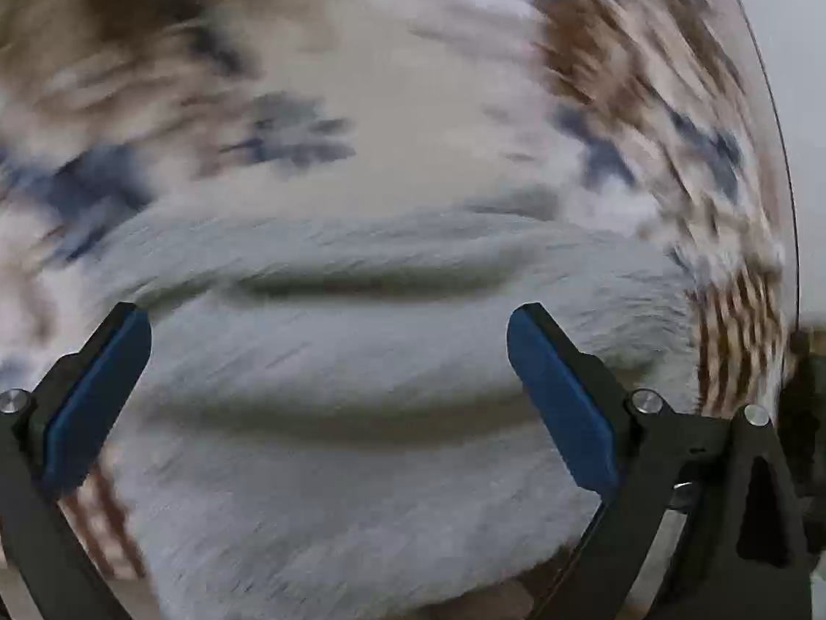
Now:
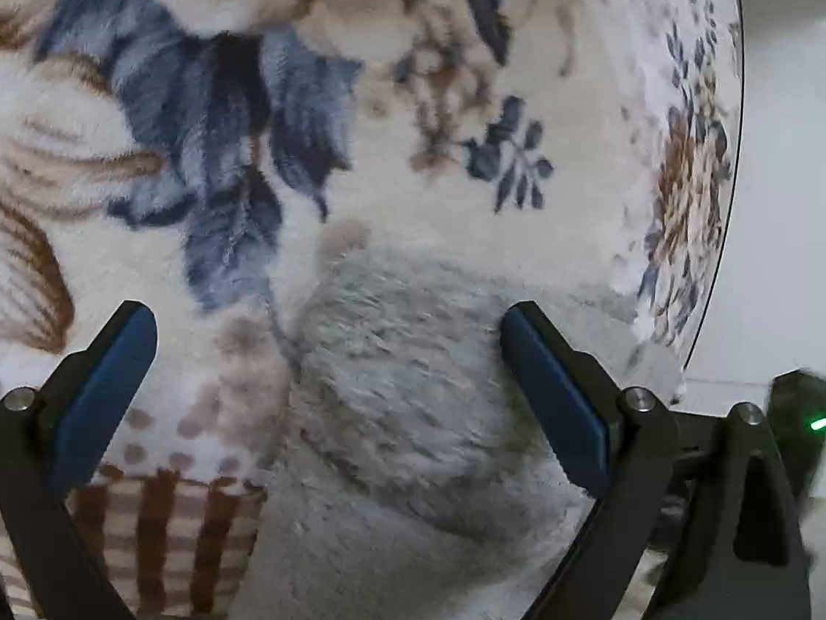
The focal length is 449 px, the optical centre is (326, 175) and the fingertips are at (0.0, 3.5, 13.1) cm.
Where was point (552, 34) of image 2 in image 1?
[297, 28]
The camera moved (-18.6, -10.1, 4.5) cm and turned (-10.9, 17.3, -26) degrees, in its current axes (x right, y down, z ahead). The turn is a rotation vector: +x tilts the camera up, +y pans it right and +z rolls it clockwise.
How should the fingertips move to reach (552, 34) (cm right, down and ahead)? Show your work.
Same point in image 1: (297, 28)
Lens distortion: too large to triangulate
Depth ≈ 24.1 cm
Right of the camera ≈ 13.9 cm
Down from the camera ≈ -8.6 cm
Offset = (right, down, depth) - fingertips = (13.9, -8.6, 24.1) - (0.0, 3.5, 13.1) = (13.9, -12.1, 11.0) cm
Between the fingers? no
